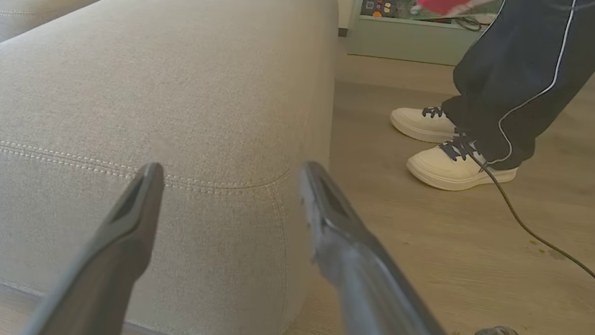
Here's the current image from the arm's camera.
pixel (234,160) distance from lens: 341 millimeters
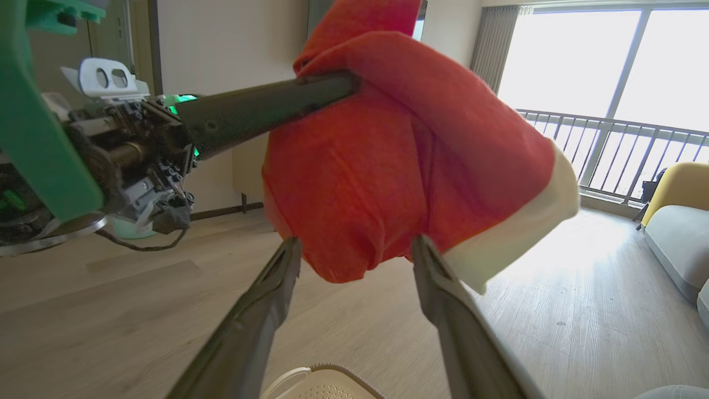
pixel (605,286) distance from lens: 1280 millimeters
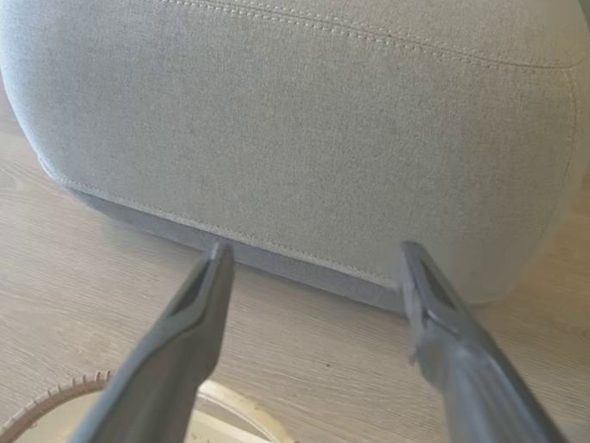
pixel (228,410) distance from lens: 286 millimeters
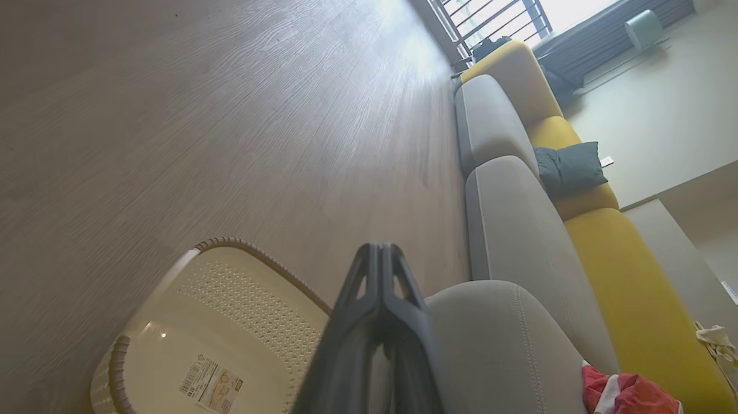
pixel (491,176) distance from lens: 1685 millimeters
